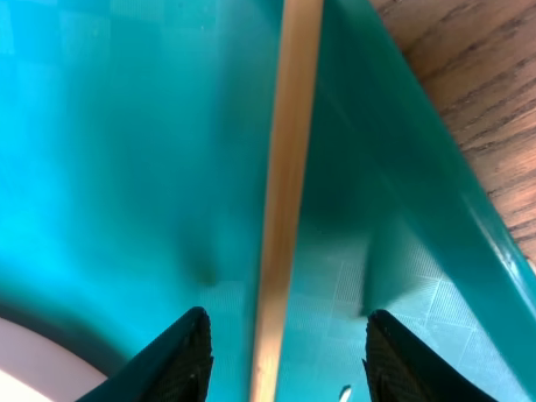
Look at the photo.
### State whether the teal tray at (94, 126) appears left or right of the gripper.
Left.

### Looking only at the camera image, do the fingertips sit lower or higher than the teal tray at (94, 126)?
Lower.

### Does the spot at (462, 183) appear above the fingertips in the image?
Yes.

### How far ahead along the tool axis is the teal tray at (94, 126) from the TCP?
21 millimetres.

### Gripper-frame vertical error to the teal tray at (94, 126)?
Up 46 millimetres.

